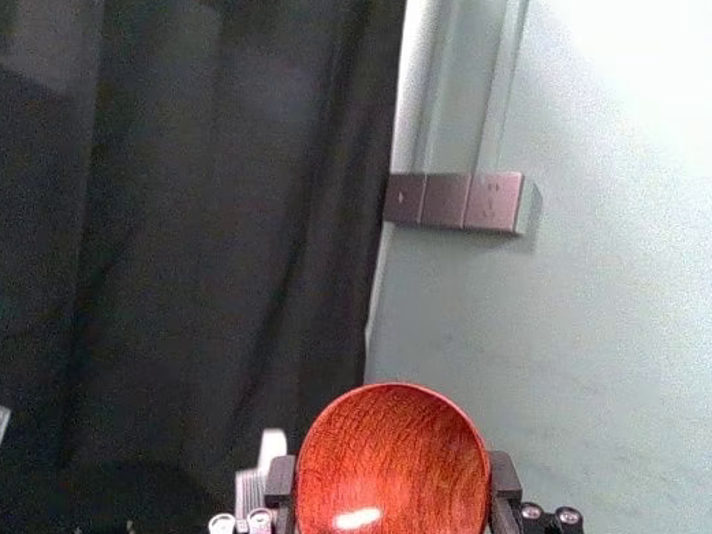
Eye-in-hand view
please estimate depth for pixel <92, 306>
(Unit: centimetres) 78.9
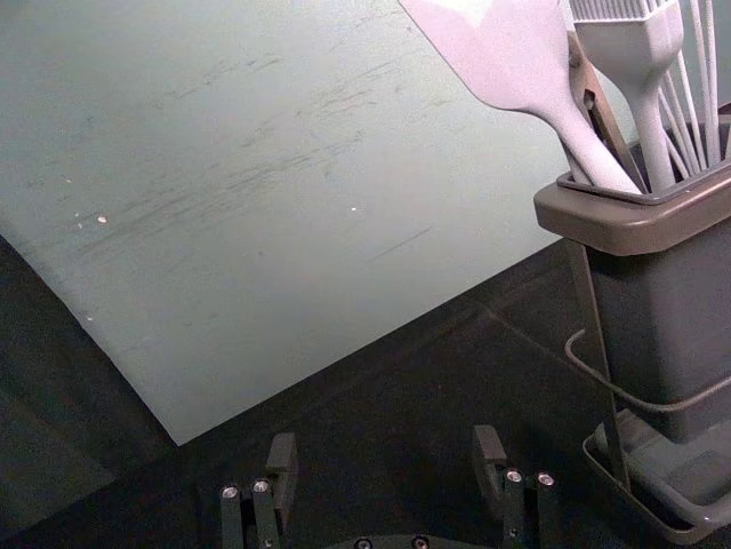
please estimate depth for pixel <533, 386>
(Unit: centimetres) 48.0
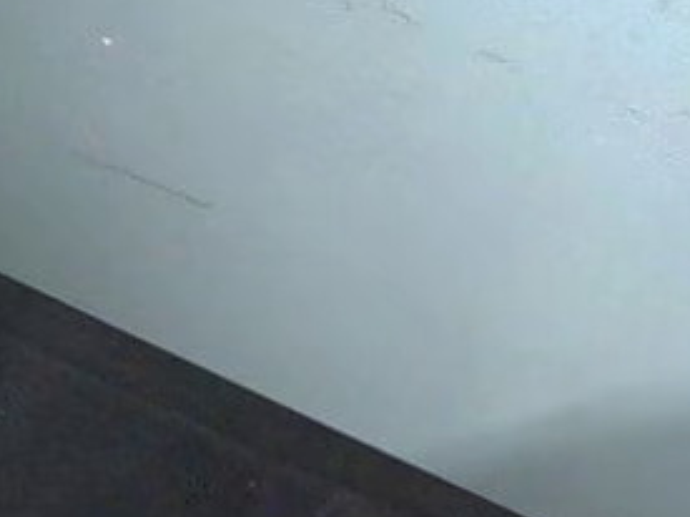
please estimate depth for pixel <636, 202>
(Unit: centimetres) 67.3
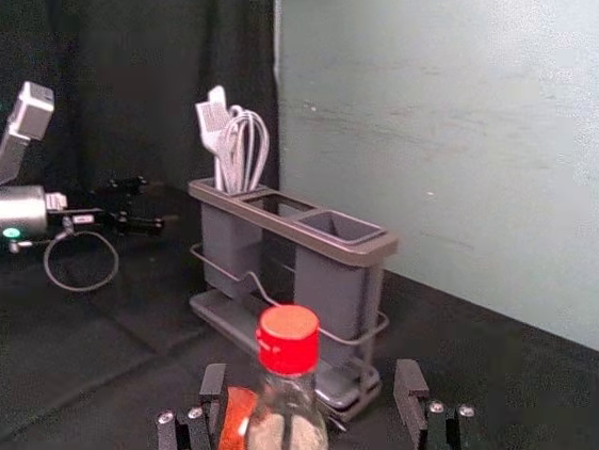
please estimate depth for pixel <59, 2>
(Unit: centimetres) 76.4
